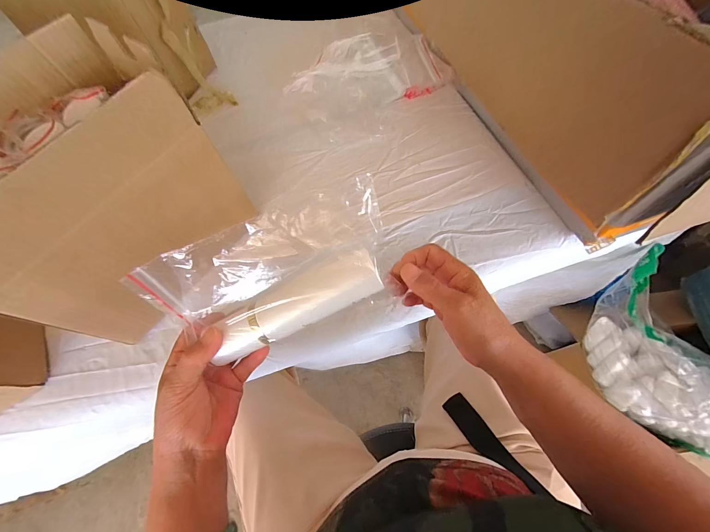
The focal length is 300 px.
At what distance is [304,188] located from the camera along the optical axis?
0.456 meters

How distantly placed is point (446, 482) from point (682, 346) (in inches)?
26.44

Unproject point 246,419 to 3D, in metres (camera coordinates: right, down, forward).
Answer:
(-0.155, 0.219, 0.431)

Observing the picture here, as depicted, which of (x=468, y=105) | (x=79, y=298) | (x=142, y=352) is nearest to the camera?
(x=79, y=298)

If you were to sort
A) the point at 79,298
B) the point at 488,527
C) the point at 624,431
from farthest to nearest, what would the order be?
the point at 79,298, the point at 624,431, the point at 488,527

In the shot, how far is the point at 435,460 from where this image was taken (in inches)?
12.58

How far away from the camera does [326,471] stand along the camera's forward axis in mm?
390

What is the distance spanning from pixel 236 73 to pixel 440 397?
2.292 feet

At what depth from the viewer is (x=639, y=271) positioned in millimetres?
562

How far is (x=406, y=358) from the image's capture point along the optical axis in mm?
939

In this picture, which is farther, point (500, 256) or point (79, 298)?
point (500, 256)

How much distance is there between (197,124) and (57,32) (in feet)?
0.476

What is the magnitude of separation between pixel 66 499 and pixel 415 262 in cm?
120.8

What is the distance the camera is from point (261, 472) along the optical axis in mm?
390

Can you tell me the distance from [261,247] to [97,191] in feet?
0.476

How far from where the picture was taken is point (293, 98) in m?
0.538

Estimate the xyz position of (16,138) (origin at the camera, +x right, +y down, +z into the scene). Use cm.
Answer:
(-31.0, -11.7, 27.7)

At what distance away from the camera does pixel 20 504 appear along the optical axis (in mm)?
834

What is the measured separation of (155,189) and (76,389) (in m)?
0.276

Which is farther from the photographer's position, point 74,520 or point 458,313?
point 74,520

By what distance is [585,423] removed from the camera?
235 millimetres

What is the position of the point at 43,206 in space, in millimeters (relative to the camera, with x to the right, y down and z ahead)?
(-235, -45, 227)
